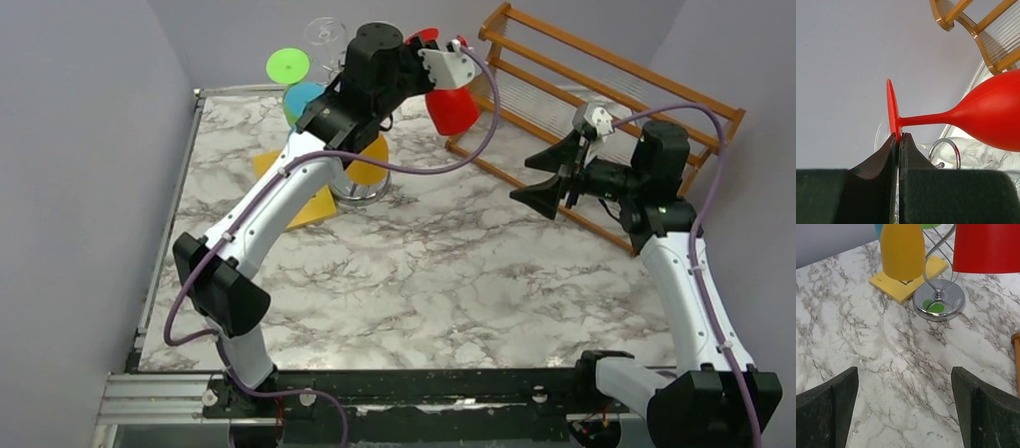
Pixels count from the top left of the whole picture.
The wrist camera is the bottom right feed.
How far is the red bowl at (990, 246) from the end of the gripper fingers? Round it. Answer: 15 cm.
